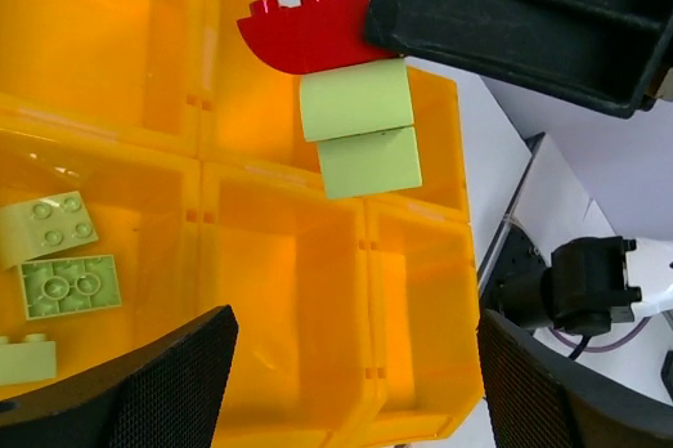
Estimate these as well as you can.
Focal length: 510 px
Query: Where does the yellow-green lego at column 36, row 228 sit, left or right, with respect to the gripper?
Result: Left
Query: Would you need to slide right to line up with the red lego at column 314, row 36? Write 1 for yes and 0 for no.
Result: 0
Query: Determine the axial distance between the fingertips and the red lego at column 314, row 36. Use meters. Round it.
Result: Roughly 0.06 meters
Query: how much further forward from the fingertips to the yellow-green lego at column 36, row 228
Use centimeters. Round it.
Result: Roughly 10 centimeters
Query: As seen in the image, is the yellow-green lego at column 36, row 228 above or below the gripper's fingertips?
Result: Above
